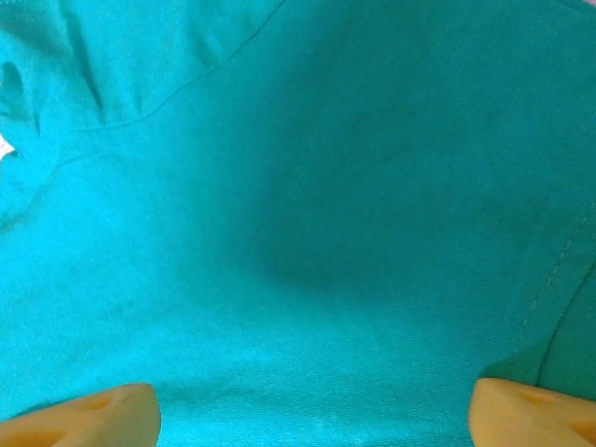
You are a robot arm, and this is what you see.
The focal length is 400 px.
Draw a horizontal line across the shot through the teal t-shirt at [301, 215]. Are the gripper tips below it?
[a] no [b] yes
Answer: b
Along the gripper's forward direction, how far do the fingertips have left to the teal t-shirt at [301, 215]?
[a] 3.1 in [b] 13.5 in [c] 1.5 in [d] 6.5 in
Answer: c
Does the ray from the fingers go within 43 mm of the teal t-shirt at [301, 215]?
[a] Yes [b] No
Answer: a
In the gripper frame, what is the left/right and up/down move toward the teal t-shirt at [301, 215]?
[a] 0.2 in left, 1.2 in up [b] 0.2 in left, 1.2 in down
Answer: a
